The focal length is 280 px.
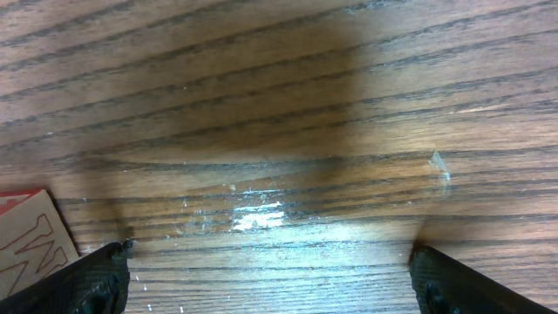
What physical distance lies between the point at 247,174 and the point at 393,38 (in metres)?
0.055

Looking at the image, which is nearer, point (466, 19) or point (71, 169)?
point (466, 19)

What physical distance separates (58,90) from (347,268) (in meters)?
0.107

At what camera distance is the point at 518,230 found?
0.297 feet

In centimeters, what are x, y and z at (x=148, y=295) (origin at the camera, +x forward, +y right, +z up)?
(10.9, -5.0, -5.4)

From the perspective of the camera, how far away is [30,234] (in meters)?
0.085

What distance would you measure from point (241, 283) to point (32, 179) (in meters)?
0.079

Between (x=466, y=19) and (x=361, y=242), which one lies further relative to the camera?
(x=361, y=242)

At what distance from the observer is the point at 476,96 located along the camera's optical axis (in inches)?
2.97

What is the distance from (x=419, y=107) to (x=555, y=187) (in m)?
0.051

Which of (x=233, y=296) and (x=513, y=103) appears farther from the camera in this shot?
(x=233, y=296)

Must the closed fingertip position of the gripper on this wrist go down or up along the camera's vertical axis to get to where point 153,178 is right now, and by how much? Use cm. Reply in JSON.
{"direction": "up", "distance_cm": 2.8}

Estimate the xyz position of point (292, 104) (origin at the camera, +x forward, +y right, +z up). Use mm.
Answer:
(79, 4, 14)

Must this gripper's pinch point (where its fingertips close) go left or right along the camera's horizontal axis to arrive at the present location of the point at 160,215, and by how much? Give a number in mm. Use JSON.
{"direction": "left", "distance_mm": 39}

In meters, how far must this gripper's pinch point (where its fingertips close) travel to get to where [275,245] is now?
0.005

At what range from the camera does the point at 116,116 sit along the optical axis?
0.270 ft

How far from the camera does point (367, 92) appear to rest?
76 millimetres

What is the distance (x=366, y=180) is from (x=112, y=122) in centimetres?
7.8

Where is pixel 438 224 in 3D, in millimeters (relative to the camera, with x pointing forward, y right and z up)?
(91, 52, -22)

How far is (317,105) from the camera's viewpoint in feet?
0.258

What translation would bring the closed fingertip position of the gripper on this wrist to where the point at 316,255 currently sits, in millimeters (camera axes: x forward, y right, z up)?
(3, 14, 0)

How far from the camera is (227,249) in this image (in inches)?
3.89

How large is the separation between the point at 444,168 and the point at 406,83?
0.096 ft

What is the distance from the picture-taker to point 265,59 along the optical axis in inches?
2.94

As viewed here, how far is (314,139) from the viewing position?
8.2cm
